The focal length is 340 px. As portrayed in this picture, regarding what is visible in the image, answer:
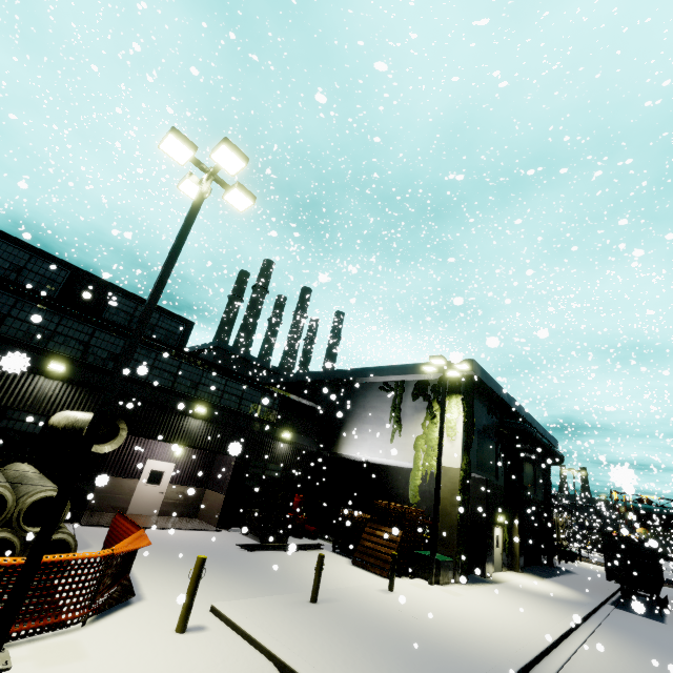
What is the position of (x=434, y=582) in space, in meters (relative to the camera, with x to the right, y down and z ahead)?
(4.20, 10.48, 14.37)

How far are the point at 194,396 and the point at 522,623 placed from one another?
52.7ft

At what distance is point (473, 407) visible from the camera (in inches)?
754

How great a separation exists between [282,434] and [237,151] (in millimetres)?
16587

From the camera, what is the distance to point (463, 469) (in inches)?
675

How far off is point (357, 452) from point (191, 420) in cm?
1061

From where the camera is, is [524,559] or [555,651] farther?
[524,559]

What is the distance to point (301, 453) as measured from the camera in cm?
2172

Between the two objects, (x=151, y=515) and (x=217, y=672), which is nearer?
(x=217, y=672)

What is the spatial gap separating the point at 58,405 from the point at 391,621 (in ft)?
45.4

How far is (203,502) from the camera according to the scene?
18516mm

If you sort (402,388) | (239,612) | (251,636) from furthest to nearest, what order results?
(402,388)
(239,612)
(251,636)

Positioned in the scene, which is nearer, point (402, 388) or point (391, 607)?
point (391, 607)

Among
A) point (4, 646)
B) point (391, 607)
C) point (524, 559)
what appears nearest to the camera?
point (4, 646)

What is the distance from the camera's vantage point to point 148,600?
7.88m

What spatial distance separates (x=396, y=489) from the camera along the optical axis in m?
23.4

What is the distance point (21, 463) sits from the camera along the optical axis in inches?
456

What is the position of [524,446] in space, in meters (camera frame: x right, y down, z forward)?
(15.52, 9.09, 27.83)

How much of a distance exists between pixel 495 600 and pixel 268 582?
9.52 meters

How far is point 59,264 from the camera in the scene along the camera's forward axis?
16000mm

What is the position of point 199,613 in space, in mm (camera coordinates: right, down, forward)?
(-3169, 6398, 7770)

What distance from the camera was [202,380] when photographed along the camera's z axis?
57.6 feet

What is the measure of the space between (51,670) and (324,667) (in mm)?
4419
